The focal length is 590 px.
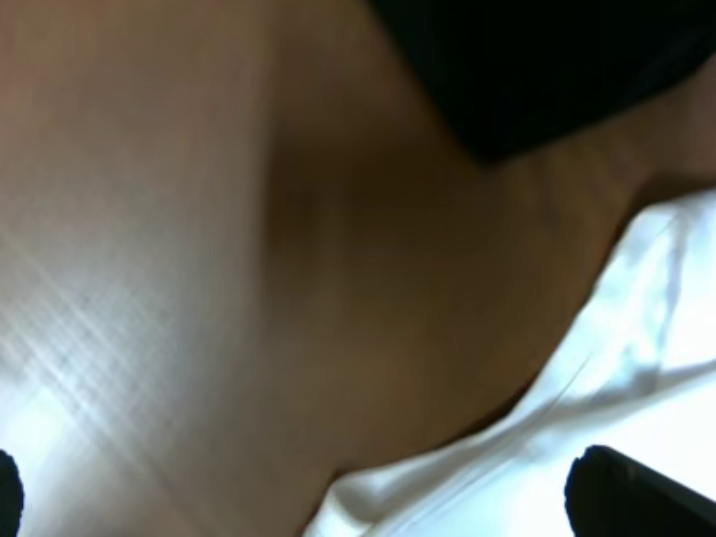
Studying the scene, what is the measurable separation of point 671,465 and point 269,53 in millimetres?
218

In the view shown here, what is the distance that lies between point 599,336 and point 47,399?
207mm

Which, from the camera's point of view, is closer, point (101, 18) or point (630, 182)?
point (101, 18)

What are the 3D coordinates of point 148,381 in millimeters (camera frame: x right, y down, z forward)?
(-77, 41, 208)

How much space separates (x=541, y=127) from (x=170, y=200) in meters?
0.135

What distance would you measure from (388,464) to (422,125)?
129mm

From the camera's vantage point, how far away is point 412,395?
0.227m

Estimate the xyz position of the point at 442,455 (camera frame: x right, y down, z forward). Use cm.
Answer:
(3.2, 7.2, 22.9)

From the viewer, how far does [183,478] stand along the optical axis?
0.215 metres

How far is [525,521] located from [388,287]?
102 millimetres

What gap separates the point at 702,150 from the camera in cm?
23.6

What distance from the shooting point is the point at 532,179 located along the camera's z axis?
0.225 m

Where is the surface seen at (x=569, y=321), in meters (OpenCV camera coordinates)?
(0.081, 0.021, 0.235)

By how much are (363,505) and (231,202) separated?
0.405 ft

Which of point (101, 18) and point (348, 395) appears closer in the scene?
point (101, 18)

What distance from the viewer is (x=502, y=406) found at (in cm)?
23.5

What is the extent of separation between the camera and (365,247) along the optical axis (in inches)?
8.54

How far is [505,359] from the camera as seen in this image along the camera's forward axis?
0.232 m

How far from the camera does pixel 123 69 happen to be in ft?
0.635

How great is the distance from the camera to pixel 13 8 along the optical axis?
18.5cm

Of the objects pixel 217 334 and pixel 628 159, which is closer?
pixel 217 334
